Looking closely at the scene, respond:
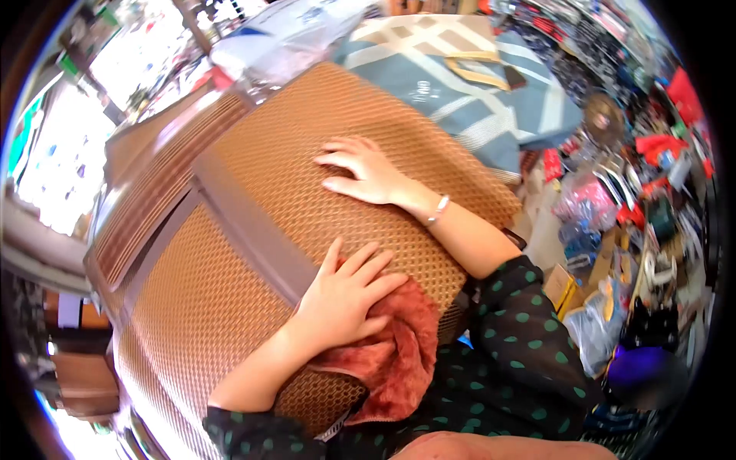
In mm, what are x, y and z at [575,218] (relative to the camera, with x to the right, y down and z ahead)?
(1590, -104, 1197)

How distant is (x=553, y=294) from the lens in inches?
35.62

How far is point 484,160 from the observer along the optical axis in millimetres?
368

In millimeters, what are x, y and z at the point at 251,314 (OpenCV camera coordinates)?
(-161, 120, 303)

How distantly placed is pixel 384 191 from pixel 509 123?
30.7cm

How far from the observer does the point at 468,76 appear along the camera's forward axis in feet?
1.38

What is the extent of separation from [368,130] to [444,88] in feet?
0.76

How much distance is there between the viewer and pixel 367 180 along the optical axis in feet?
1.08

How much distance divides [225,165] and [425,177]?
348mm

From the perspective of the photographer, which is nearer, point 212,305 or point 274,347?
point 274,347

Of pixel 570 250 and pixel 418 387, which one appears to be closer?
pixel 418 387

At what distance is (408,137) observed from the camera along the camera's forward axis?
0.38 metres

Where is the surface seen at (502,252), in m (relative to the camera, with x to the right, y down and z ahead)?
(0.202, 0.029, 0.293)

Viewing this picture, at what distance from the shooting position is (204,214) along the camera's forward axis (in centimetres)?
36.4

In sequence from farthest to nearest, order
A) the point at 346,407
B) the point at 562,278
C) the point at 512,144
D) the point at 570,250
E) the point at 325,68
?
the point at 570,250, the point at 562,278, the point at 325,68, the point at 512,144, the point at 346,407

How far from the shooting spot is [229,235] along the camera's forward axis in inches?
12.76

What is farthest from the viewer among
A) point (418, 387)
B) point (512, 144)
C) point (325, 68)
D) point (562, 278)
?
point (562, 278)

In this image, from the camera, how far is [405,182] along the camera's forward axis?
1.082 ft

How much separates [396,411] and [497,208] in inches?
12.90

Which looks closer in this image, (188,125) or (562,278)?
(188,125)

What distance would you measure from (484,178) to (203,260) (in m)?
0.49

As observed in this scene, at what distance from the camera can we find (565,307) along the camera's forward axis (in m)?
0.86

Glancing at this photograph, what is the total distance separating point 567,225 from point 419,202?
179.8 cm
